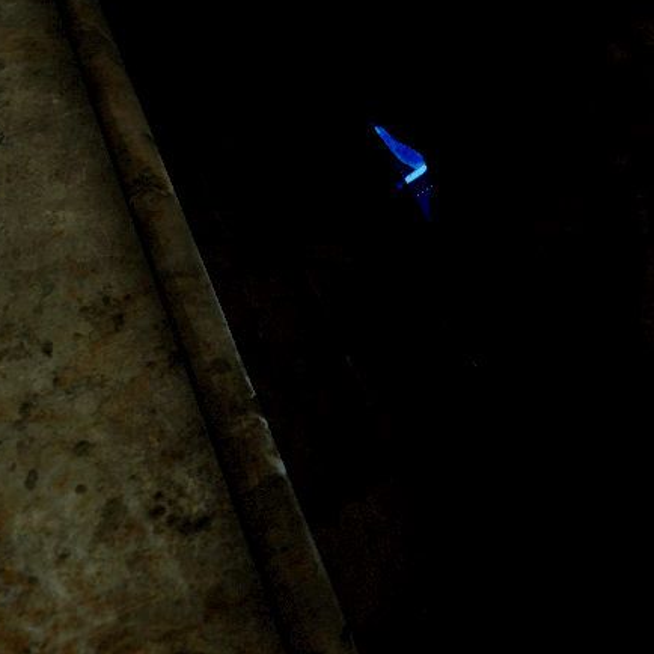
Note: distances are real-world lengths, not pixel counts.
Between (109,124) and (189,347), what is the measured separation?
548 mm

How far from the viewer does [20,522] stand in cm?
72

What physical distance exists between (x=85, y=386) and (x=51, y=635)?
0.39 metres

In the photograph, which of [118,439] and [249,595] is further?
[118,439]

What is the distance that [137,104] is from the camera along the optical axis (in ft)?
3.52

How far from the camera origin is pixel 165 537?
2.46 ft

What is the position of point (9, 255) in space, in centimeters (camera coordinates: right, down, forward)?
(-63, -14, 88)

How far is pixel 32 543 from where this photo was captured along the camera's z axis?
0.71m

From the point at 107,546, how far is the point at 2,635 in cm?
19

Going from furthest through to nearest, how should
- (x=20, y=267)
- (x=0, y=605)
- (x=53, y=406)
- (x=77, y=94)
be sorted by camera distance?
(x=77, y=94) → (x=20, y=267) → (x=53, y=406) → (x=0, y=605)

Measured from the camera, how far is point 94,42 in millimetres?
1080

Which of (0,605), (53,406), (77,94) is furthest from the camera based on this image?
(77,94)

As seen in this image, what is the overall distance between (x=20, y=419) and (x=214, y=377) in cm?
35

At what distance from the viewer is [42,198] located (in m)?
0.94

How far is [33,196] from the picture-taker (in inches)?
37.1

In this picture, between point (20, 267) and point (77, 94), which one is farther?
point (77, 94)

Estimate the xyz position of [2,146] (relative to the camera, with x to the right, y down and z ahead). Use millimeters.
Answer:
(-708, -388, 974)

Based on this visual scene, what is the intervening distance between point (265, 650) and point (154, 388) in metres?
0.46

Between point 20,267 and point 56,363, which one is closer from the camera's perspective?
point 56,363

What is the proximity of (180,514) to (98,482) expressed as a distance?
15 cm

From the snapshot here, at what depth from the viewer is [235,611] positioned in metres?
0.73

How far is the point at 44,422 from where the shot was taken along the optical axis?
78cm

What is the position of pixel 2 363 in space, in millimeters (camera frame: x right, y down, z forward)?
(-594, 68, 804)
